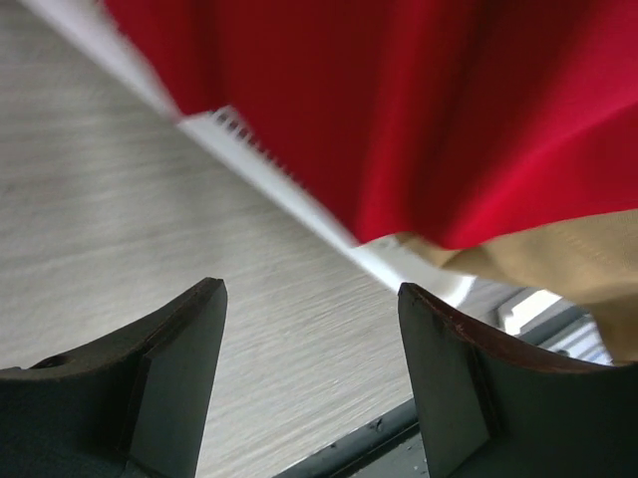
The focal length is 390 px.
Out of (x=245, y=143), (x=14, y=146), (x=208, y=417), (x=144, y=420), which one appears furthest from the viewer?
(x=208, y=417)

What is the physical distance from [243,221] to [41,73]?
0.165 m

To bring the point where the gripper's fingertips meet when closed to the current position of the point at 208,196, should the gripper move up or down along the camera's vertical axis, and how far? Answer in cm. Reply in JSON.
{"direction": "up", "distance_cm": 5.3}

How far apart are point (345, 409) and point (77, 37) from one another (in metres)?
0.354

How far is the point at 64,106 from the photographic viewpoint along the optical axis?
25.4cm

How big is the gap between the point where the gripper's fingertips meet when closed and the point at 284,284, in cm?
19.4

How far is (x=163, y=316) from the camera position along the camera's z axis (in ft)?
0.340

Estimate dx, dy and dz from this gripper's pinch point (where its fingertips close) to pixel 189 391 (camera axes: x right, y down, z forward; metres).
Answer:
(-0.033, 0.023, -0.042)

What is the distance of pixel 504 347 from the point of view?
0.271 feet

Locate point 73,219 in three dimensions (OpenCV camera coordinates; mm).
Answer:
(-164, -14, 258)

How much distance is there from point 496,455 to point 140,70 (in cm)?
20.2

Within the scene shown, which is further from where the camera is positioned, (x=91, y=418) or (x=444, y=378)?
(x=444, y=378)

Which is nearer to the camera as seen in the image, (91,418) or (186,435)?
(91,418)

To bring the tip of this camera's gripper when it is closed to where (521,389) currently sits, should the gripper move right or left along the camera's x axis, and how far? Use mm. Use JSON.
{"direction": "right", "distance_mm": 35}

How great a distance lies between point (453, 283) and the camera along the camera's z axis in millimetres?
301

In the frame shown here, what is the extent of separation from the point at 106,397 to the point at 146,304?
237 millimetres

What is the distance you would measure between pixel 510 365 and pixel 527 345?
0.025 m

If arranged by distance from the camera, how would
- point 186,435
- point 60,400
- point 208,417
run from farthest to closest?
point 208,417 > point 186,435 > point 60,400

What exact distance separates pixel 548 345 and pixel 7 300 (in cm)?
63.4

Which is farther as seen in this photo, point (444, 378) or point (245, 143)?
point (245, 143)

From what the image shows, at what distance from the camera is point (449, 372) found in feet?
0.306

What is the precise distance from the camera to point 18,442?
5.0cm

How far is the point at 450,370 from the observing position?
3.64 inches

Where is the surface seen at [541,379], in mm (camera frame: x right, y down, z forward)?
(32, 20, 56)

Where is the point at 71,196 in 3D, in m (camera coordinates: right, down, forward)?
(-0.165, -0.030, 0.257)

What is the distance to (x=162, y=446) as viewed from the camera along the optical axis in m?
0.089

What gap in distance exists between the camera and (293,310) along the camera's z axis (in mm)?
346
